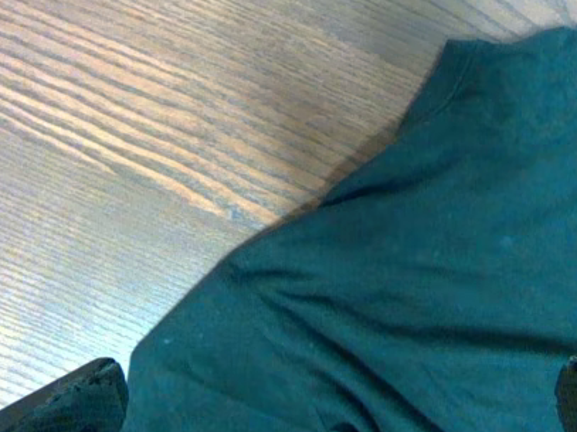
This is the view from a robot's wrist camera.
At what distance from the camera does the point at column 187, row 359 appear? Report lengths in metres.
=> 0.292 metres
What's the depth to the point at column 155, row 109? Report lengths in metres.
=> 0.310 metres
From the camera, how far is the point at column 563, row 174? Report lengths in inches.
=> 12.1 inches
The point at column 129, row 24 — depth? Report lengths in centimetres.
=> 31.7 centimetres
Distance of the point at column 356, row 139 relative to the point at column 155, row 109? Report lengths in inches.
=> 5.2 inches
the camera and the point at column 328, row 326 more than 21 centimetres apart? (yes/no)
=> yes
